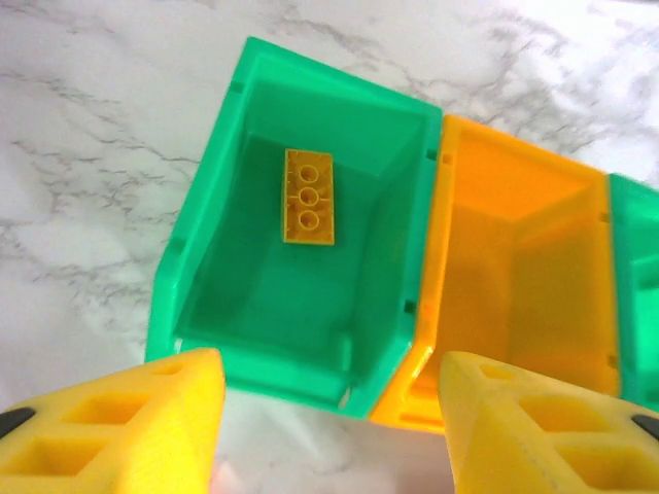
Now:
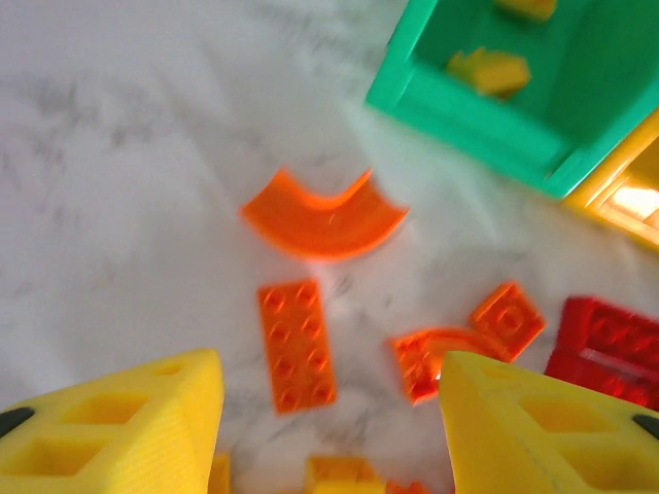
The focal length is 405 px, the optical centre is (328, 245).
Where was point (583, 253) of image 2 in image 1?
[408, 442]
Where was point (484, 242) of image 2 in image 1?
[305, 461]
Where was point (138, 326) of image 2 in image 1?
out of view
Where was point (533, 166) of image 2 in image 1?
[324, 399]
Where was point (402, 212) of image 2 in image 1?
hidden
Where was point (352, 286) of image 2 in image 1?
out of view
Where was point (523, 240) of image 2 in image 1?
[346, 446]
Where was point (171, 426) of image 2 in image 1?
on the gripper
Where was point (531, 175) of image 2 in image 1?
[326, 406]
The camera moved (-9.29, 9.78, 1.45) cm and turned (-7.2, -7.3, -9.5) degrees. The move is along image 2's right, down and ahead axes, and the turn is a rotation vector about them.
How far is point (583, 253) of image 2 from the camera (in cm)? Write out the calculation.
Match in image 1: (408, 442)
Lens distortion: small
Without the rotation = (408, 442) rotated by (7.2, 7.3, 9.5) degrees = (428, 401)
Disparity in x = 428 − 583 = -155 px
Pixels from centre = 428 − 328 = 100 px
Depth = (focal length × move right − pixels from centre × move ahead) ÷ disparity = (405 × (-9.29) − 100 × 1.45) ÷ (-155) = (-3762.45 − 145) ÷ (-155) = -3907.45 ÷ (-155) = 25.2 cm
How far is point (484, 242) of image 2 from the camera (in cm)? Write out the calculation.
Match in image 1: (305, 461)
Lens distortion: small
Without the rotation = (305, 461) rotated by (7.2, 7.3, 9.5) degrees = (327, 397)
Disparity in x = 327 − 484 = -157 px
Pixels from centre = 327 − 328 = -1 px
Depth = (focal length × move right − pixels from centre × move ahead) ÷ disparity = (405 × (-9.29) − (-1) × 1.45) ÷ (-157) = (-3762.45 − (-1.45)) ÷ (-157) = -3761 ÷ (-157) = 24.0 cm
